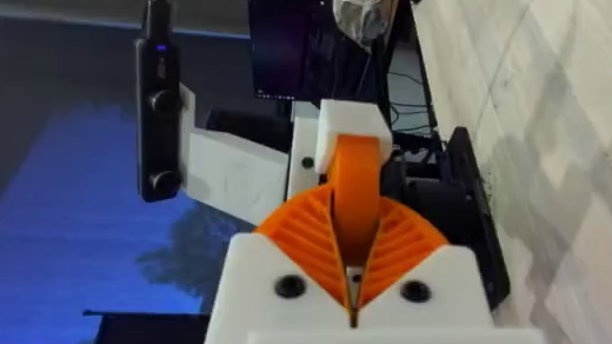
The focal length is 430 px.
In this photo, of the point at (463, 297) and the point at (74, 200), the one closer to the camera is the point at (463, 297).
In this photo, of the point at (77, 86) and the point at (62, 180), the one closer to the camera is the point at (62, 180).
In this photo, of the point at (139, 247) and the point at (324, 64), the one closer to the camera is the point at (324, 64).
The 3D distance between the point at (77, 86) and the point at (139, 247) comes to 1.27 m.
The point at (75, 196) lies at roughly 2.48 m from the camera.
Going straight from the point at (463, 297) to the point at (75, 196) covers 2.70 m.
